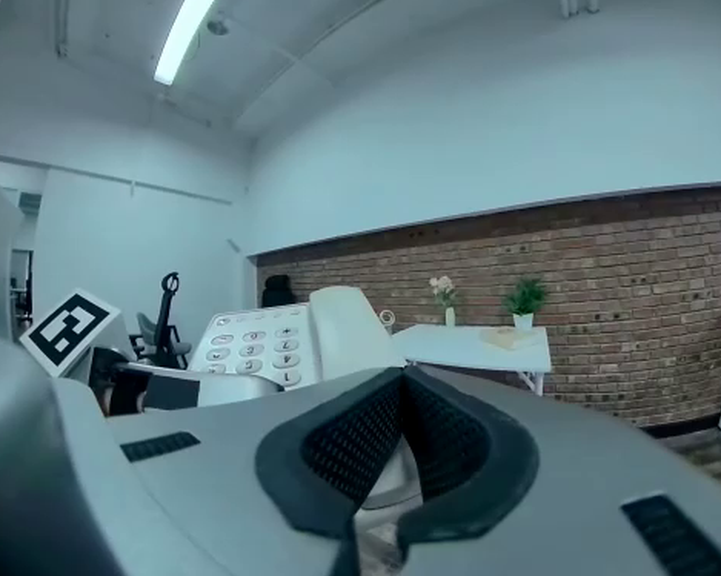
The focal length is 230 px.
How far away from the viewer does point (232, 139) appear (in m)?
2.733

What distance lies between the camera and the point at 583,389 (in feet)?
2.849

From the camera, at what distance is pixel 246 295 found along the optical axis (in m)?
2.998

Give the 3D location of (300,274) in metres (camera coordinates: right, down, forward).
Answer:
(-0.612, -0.133, 2.396)

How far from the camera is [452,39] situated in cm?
103.3

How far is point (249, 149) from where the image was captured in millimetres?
2947

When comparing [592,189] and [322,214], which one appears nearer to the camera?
[592,189]

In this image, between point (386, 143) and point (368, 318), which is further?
point (386, 143)

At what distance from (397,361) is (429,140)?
153.5 cm

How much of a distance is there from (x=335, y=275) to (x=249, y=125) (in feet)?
8.034

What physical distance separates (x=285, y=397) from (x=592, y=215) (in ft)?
4.757

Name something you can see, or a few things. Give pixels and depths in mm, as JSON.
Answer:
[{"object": "telephone", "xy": [265, 343], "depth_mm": 194}]

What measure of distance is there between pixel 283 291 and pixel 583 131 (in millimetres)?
2708

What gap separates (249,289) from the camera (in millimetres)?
3025

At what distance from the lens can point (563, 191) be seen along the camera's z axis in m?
0.794

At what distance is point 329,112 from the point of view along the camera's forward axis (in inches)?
74.07

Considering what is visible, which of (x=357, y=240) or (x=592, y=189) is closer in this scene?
(x=592, y=189)

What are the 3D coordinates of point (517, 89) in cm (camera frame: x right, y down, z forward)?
(86.7, -113.7, 84.7)
